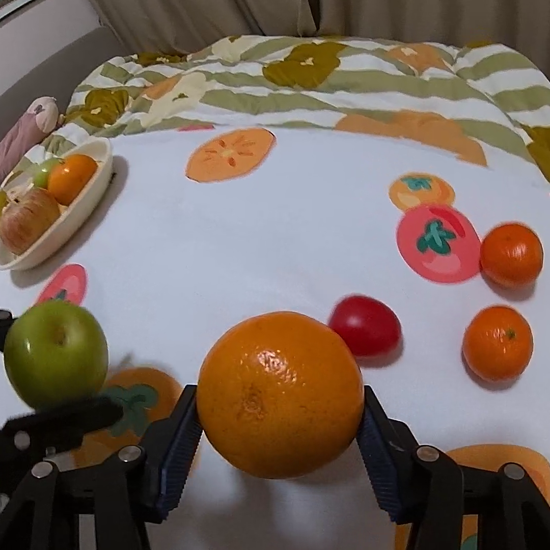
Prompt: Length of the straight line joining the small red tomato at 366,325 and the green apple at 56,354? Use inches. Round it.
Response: Looks like 5 inches.

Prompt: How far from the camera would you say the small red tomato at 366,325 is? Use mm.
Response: 134 millimeters.

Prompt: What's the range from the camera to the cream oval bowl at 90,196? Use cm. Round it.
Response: It's 25 centimeters away.

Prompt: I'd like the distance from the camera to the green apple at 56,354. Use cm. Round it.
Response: 10 centimeters.

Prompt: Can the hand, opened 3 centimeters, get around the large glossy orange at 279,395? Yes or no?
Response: No.

